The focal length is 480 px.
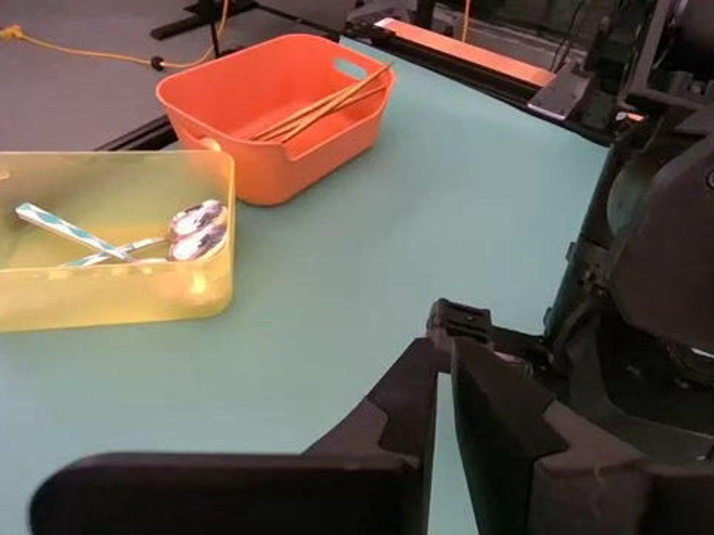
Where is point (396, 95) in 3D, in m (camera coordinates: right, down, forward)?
(0.051, -0.219, 0.614)

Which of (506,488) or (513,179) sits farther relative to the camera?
(513,179)

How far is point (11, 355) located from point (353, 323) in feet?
0.756

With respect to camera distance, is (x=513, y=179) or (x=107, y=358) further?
(x=513, y=179)

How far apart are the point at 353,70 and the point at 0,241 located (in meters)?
0.358

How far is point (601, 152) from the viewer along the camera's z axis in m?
0.552

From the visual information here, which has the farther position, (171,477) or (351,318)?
(351,318)

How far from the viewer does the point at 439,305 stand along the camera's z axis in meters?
0.263

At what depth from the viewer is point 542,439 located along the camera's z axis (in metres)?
0.060

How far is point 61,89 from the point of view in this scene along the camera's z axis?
2236 millimetres

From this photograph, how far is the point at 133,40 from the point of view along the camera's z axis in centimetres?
263.2

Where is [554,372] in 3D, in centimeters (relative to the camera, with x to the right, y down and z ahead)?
(9.7, 5.2, 22.9)

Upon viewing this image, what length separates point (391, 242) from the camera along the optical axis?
1.406 ft

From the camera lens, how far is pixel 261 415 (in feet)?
1.031

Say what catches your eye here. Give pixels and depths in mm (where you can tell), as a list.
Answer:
- yellow bin (81, 245): 404 mm
- orange bin (274, 119)

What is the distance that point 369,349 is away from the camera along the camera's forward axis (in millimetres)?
352

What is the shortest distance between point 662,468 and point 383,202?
1.446 feet

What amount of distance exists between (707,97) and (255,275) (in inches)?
12.60
